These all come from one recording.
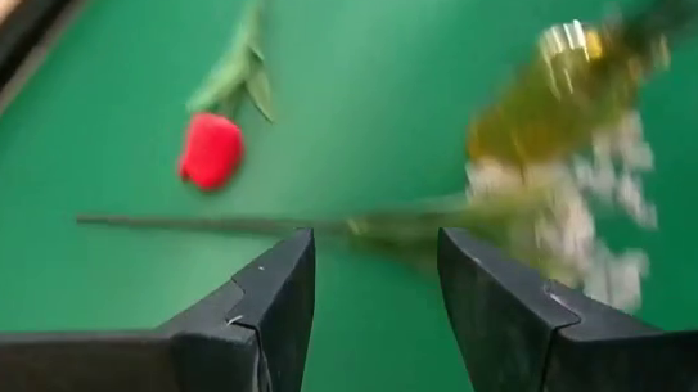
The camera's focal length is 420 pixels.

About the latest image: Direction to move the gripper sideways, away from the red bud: right.
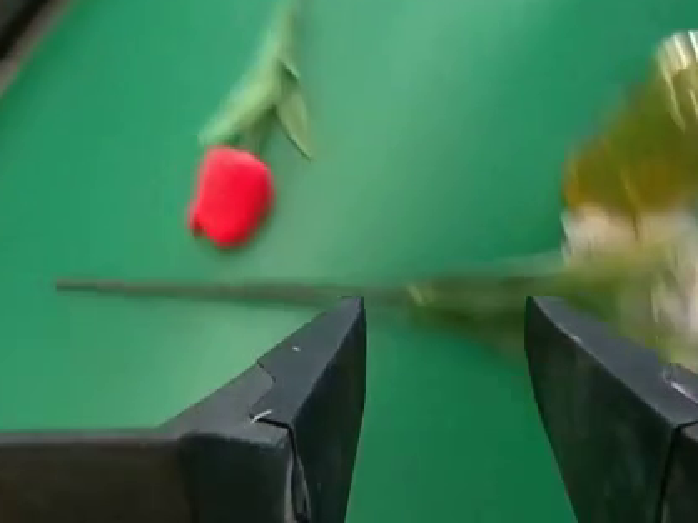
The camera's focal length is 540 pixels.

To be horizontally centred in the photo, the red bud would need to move right.
